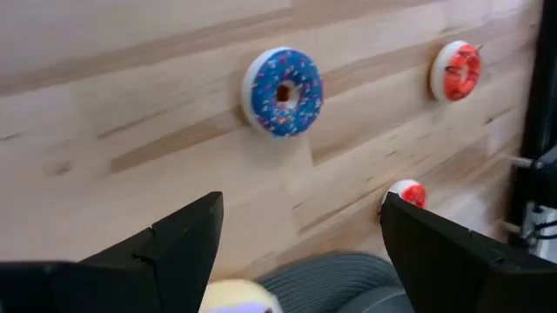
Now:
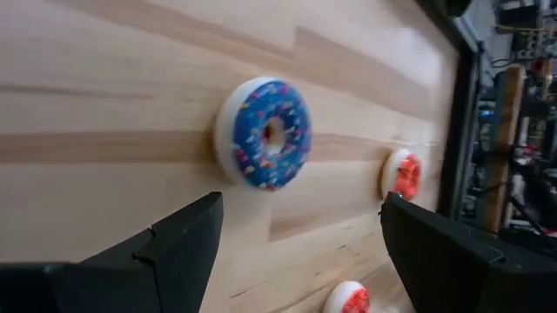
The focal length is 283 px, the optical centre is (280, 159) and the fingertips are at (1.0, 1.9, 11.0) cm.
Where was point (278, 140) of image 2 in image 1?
[293, 95]
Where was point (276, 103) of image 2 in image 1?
[278, 74]
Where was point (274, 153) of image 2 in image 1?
[290, 109]
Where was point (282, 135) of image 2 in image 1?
[295, 91]
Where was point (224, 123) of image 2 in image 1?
[246, 99]
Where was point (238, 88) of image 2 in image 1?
[249, 68]
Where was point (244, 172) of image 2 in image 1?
[270, 130]
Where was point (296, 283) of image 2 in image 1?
[347, 191]
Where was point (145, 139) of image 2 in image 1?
[199, 127]
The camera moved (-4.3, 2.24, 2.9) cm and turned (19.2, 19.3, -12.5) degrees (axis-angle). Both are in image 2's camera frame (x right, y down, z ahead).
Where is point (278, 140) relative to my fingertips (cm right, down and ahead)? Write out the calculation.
Match in image 1: (293, 95)
Lens distortion: small
Corrected for the turn = (293, 95) rotated by (-19.2, -19.3, 12.5) degrees = (199, 184)
Parallax in x = 199 - 278 = -79 px
Pixels from centre = 199 - 280 = -81 px
Depth = (focal length * move right - pixels from centre * move ahead) / parallax = (283 * (-4.3) - (-81) * 2.9) / (-79) = (-1216.9 - (-234.9)) / (-79) = -982 / (-79) = 12.4 cm
Right of the camera = (x - centre x) * depth / focal length = (278 - 280) * 12.4 / 283 = -0.1 cm
Down from the camera = (y - centre y) * depth / focal length = (140 - 159) * 12.4 / 283 = -0.8 cm
Offset = (right, down, depth) - fingertips = (-0.1, -0.8, 12.4) - (1.0, 1.9, 11.0) = (-1.1, -2.7, 1.4) cm
Between the fingers? no
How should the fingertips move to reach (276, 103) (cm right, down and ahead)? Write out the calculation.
Match in image 1: (278, 74)
Lens distortion: small
Corrected for the turn = (278, 74) rotated by (-19.2, -19.3, 12.5) degrees = (190, 161)
Parallax in x = 190 - 276 = -86 px
Pixels from centre = 190 - 280 = -90 px
Depth = (focal length * move right - pixels from centre * move ahead) / parallax = (283 * (-4.3) - (-90) * 2.9) / (-86) = (-1216.9 - (-261)) / (-86) = -955.9 / (-86) = 11.1 cm
Right of the camera = (x - centre x) * depth / focal length = (276 - 280) * 11.1 / 283 = -0.2 cm
Down from the camera = (y - centre y) * depth / focal length = (103 - 159) * 11.1 / 283 = -2.2 cm
Offset = (right, down, depth) - fingertips = (-0.2, -2.2, 11.1) - (1.0, 1.9, 11.0) = (-1.2, -4.1, 0.1) cm
Between the fingers? no
